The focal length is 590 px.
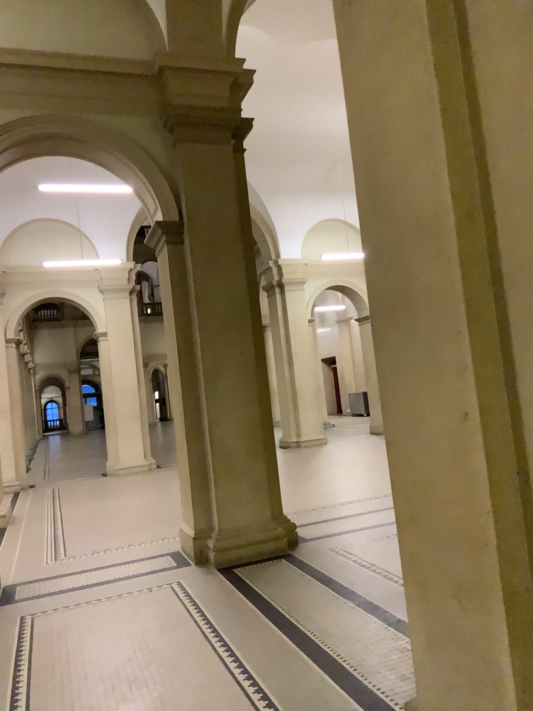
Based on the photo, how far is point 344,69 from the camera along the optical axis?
2.21 m

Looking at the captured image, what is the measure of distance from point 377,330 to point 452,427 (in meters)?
0.47

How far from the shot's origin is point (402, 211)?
197cm

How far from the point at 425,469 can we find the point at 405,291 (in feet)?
1.96

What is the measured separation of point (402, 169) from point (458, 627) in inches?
58.3

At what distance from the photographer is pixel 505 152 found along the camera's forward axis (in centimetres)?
165

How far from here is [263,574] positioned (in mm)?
4762

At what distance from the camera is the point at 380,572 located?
4.53 metres

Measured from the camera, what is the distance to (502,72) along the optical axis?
1.63 meters

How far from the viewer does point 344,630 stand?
3.57 meters

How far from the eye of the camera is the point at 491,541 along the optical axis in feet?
5.55

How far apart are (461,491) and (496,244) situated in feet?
2.45

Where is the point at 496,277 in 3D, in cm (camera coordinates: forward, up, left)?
(173, 20, -68)

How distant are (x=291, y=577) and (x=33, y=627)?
1.91m

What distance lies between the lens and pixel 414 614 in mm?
2090

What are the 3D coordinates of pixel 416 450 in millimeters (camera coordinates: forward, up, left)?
(1999, -346, -513)

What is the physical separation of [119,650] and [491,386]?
3034mm

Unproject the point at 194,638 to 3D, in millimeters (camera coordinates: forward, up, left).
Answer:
(3693, -1822, 444)
